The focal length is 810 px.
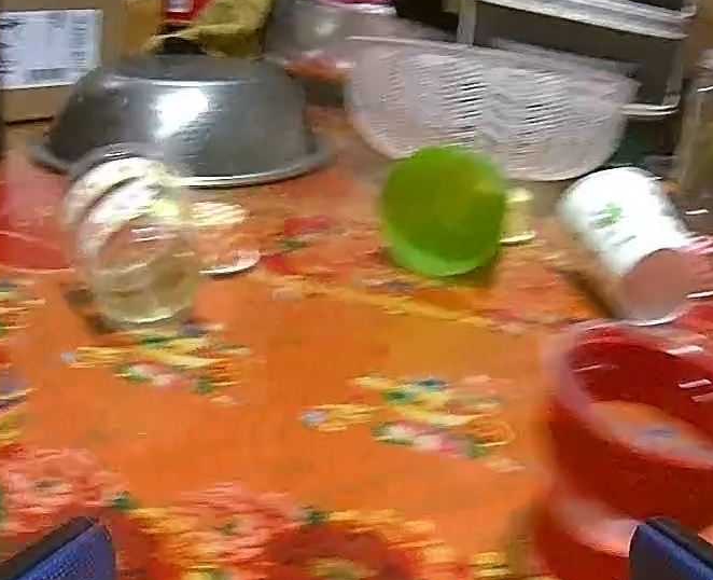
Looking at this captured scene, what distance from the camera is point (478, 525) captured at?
10.64 inches

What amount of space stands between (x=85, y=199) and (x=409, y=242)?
0.616 ft

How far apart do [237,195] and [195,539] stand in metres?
0.348

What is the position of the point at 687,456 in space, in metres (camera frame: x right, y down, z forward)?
(0.086, 0.042, 0.191)

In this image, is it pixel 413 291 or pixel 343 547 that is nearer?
pixel 343 547

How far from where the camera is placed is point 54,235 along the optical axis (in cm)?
46.4

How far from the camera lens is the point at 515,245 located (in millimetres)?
528

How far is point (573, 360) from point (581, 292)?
242 mm

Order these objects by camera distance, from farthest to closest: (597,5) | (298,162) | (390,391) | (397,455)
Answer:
(597,5), (298,162), (390,391), (397,455)

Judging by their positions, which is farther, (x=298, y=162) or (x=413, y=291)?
(x=298, y=162)

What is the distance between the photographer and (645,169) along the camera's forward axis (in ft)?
2.410

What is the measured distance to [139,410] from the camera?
1.016 feet

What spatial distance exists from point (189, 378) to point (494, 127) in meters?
0.339

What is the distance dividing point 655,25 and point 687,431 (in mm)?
590

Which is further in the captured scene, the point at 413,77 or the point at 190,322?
the point at 413,77

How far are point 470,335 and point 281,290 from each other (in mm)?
102

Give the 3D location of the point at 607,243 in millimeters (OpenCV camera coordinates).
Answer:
(138, -27, 427)

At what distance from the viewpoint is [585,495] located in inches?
8.35

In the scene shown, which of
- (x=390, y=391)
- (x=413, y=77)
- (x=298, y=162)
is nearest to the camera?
(x=390, y=391)

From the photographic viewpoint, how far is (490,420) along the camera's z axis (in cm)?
33.3

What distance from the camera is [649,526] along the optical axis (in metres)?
0.130

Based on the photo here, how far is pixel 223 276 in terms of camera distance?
0.432 m

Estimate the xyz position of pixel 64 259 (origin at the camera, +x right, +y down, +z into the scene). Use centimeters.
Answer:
(-16.5, -1.9, 43.2)
